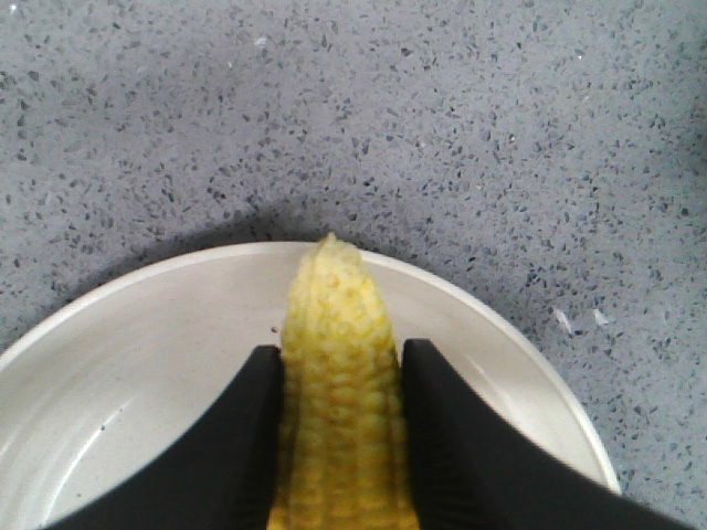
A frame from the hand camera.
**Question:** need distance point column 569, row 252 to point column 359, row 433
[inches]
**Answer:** ~4.2 in

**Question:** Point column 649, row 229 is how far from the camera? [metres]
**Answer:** ~0.184 m

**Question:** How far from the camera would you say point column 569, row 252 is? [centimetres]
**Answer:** ~17.8 cm

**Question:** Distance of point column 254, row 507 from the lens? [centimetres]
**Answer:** ~7.8 cm

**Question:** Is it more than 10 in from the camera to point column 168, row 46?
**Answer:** no

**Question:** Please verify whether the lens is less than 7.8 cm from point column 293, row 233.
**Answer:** no

